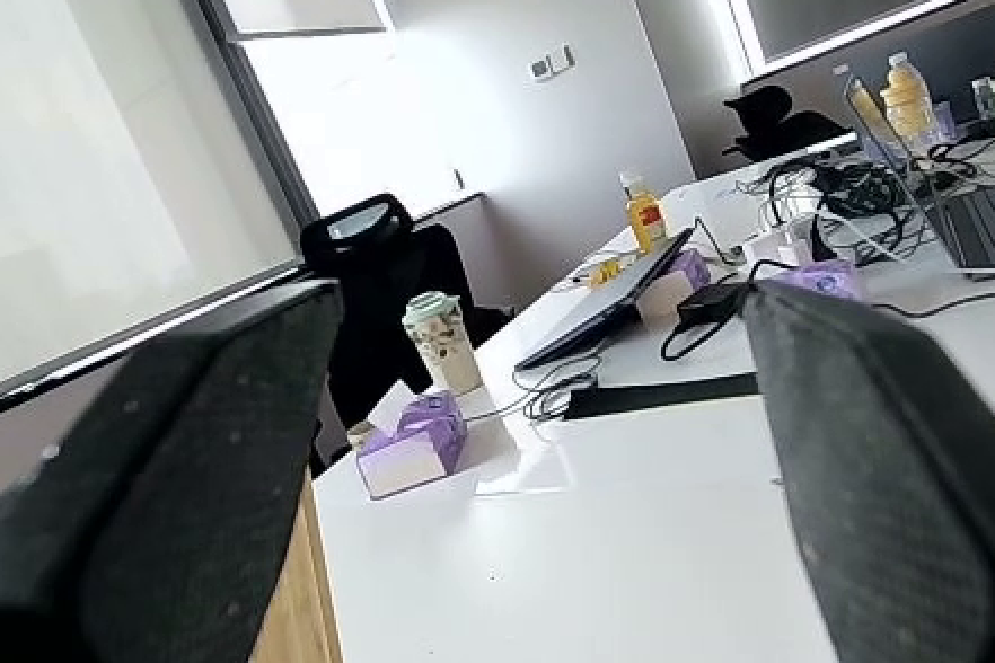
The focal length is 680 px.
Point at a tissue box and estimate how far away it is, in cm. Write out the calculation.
Pixel: (409, 456)
Endpoints: (357, 463), (465, 424)
Apparent size = sqrt((465 - 357)^2 + (463 - 424)^2) = 115 px
Real size: about 12.7 cm
Distance = focal length * real size / apparent size = 680 * 12.7 / 115 = 75.1 cm
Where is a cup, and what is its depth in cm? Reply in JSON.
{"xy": [434, 323], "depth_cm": 97.5}
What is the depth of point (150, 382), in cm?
7.0
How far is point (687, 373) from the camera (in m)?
0.767
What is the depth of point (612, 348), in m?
0.937
